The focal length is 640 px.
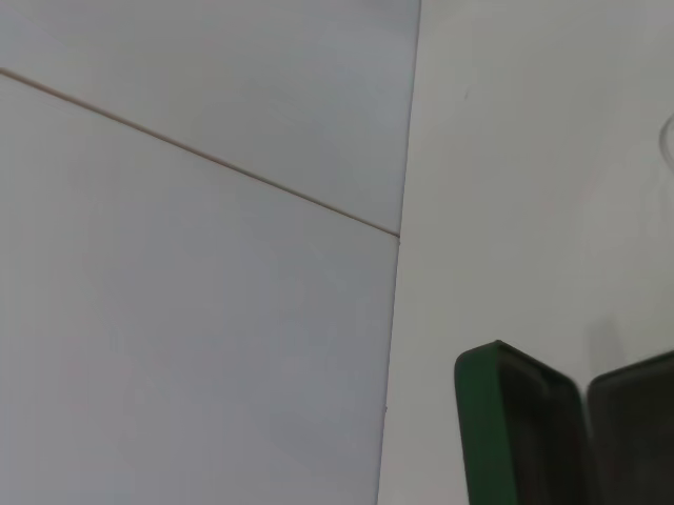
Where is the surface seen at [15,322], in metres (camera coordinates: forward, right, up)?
(0.332, -0.161, -0.034)

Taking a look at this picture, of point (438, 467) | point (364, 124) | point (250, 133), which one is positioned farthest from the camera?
point (364, 124)

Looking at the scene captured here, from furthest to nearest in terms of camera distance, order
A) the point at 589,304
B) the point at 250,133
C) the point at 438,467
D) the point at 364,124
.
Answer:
the point at 364,124 > the point at 250,133 > the point at 438,467 > the point at 589,304

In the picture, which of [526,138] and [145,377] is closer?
[145,377]

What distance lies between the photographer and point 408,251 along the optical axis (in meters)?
0.483

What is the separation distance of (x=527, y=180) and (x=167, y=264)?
224 mm

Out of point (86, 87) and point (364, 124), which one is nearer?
point (86, 87)

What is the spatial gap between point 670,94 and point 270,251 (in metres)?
0.247

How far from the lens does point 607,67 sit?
363mm

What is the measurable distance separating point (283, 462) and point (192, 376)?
7.5cm

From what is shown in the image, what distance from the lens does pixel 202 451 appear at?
35.6 centimetres

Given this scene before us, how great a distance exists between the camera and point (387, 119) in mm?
534

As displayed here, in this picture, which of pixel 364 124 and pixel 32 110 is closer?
pixel 32 110

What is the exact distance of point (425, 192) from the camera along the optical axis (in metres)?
0.492

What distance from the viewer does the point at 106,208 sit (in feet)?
1.251

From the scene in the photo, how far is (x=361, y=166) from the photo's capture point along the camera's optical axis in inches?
19.75

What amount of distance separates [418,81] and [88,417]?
0.390 metres

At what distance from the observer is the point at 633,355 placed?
28.2cm

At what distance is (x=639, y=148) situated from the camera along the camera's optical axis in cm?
32.0

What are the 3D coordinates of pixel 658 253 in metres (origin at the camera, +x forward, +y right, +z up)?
(0.288, 0.146, 0.001)

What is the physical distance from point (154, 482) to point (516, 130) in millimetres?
304

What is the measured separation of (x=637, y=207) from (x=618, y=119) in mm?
59

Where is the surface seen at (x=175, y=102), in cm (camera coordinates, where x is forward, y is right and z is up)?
(43.5, -10.4, 10.3)
